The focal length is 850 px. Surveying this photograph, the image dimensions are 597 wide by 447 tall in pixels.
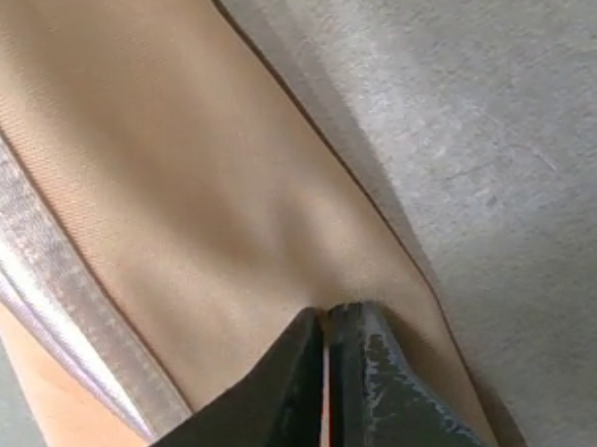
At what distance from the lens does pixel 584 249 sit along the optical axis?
13.1 centimetres

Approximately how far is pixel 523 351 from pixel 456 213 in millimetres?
26

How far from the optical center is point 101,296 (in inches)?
5.54

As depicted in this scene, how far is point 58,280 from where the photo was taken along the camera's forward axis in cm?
13.8

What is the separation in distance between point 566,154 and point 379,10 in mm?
40

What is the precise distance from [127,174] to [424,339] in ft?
0.19

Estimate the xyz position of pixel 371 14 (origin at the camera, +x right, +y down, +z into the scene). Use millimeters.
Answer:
(13, -36, 143)

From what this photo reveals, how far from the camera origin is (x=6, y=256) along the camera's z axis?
0.445 feet

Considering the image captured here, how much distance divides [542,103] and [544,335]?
3.9 cm

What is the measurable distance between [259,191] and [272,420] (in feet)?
0.19

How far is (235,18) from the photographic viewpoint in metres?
0.16

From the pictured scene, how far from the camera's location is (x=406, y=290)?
147 mm

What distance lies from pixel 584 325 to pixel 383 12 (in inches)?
2.43

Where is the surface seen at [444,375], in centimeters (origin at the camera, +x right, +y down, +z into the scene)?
(2.6, 2.6, 14.6)

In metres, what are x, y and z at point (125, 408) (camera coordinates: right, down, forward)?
(-0.030, 0.032, 0.153)

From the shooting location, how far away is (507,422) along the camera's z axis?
0.15 m

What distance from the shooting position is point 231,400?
4.14 inches

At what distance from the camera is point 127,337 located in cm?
14.4
